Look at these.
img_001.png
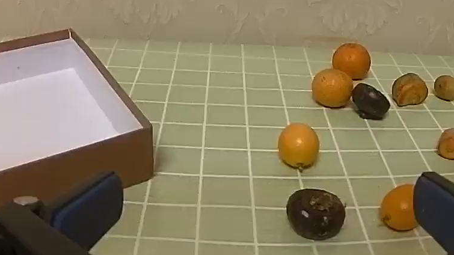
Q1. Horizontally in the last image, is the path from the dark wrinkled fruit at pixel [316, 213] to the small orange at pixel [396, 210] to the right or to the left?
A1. right

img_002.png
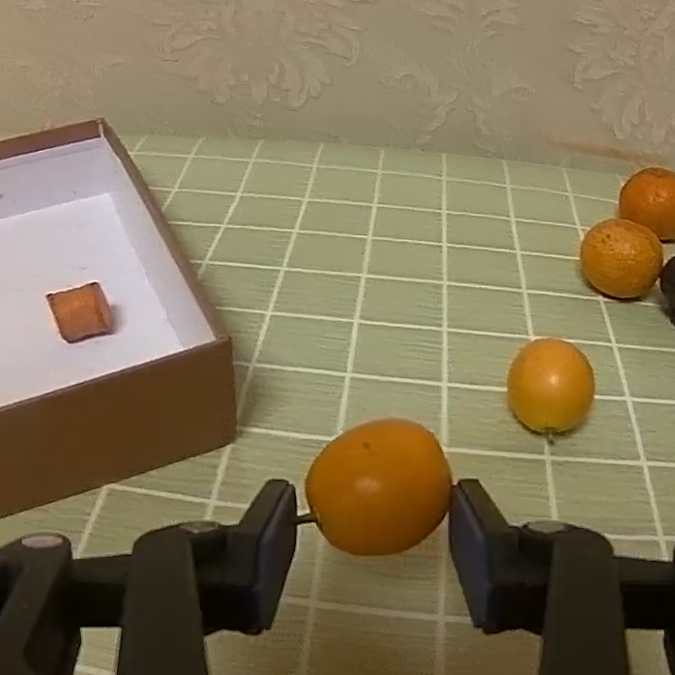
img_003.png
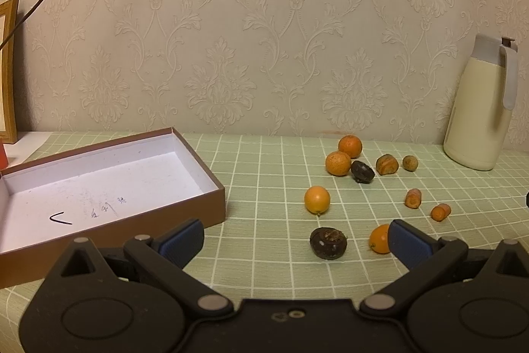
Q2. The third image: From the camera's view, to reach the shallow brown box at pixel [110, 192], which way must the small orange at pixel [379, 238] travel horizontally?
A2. left

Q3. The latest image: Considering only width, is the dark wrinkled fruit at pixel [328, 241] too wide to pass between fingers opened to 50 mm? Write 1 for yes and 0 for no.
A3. 0

